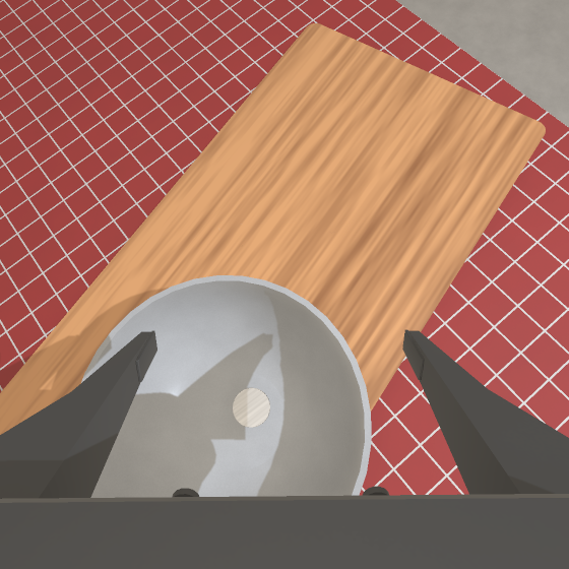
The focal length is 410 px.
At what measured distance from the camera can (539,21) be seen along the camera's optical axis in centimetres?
115.6

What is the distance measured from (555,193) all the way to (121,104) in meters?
0.329

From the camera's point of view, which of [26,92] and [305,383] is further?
[26,92]

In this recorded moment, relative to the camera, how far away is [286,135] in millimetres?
308

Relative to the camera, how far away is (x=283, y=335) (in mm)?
242

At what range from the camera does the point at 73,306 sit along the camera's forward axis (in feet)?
0.929

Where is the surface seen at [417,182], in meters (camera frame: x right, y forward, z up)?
(0.092, 0.286, 0.071)

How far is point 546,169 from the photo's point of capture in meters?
0.282

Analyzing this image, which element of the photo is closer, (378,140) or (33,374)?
(33,374)

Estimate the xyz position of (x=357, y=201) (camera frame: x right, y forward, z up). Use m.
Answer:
(0.050, 0.286, 0.057)

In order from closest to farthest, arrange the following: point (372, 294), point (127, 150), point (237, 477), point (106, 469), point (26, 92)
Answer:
point (106, 469) < point (237, 477) < point (372, 294) < point (127, 150) < point (26, 92)

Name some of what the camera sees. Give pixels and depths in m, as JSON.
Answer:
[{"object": "coin", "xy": [251, 407], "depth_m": 0.246}, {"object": "bowl", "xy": [205, 380], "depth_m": 0.255}]

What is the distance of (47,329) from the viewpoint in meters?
0.283

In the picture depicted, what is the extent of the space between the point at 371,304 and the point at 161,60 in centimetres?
26.7

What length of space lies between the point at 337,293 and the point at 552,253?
13.9cm

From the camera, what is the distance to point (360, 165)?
0.295 metres

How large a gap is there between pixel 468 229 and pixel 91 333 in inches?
10.20

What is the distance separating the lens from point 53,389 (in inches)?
10.51
